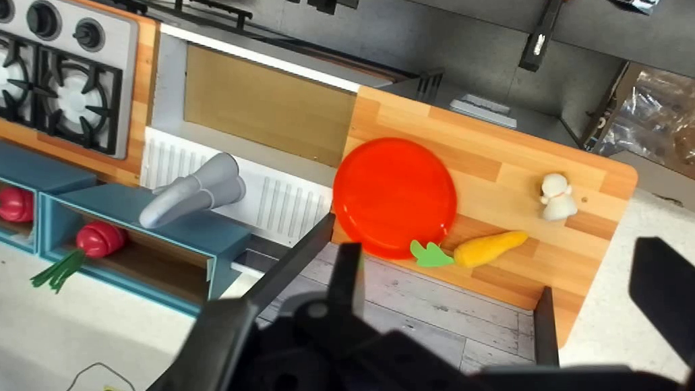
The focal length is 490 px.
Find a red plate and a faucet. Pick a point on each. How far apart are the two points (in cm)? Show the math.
Red plate: at (395, 195), depth ≈ 72.1 cm
Faucet: at (193, 192), depth ≈ 65.6 cm
Difference across the image ≈ 26.5 cm
Depth difference = 72.1 - 65.6 = 6.5 cm
Distance = √(difference across the image² + depth difference²) = √(26.5² + 6.5²) = 27.3 cm
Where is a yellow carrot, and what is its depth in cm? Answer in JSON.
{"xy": [491, 249], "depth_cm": 69.3}
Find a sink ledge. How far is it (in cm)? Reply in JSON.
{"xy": [284, 213], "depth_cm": 77.2}
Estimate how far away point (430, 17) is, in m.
1.164
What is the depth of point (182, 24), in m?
0.764
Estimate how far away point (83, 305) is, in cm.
155.0
